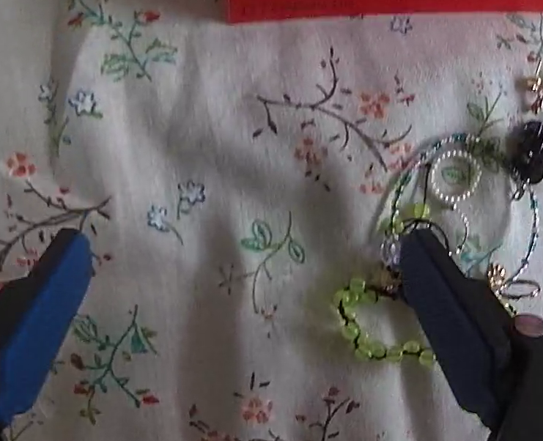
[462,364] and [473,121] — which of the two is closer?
[462,364]

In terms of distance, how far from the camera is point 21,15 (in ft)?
0.463

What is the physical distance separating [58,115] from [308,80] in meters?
0.089

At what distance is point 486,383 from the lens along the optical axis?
7.3 centimetres

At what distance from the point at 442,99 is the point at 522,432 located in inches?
5.03

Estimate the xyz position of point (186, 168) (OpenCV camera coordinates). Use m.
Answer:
(-0.028, -0.017, 0.146)

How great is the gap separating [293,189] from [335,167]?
1.6cm

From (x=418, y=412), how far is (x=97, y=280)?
11.9 centimetres

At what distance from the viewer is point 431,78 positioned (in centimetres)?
15.5

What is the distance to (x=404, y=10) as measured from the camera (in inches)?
6.14

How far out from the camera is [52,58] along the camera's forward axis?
0.142 m

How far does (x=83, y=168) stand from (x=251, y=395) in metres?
0.094

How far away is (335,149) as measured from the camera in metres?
0.150

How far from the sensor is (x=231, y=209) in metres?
0.148

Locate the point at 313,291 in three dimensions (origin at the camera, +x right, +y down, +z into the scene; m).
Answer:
(0.014, 0.024, 0.149)

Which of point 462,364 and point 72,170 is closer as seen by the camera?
point 462,364

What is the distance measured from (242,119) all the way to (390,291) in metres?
0.078

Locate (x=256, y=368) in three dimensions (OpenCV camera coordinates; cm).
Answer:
(-0.4, 5.0, 14.4)

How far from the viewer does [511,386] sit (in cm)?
6.9

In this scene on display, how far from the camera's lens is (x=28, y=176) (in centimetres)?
13.9

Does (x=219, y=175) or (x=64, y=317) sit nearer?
(x=64, y=317)
